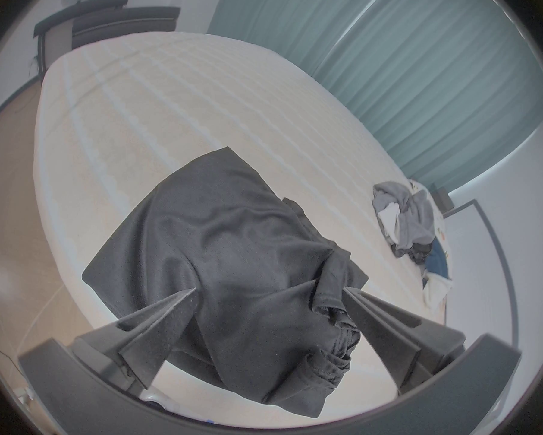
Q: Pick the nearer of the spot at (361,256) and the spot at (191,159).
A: spot at (191,159)
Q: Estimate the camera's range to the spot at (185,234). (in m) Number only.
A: 0.137
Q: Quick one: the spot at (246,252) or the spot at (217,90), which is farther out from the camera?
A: spot at (217,90)
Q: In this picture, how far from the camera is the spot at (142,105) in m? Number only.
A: 0.176
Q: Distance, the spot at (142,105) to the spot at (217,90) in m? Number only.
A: 0.168
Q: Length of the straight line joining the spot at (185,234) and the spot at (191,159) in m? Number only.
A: 0.108
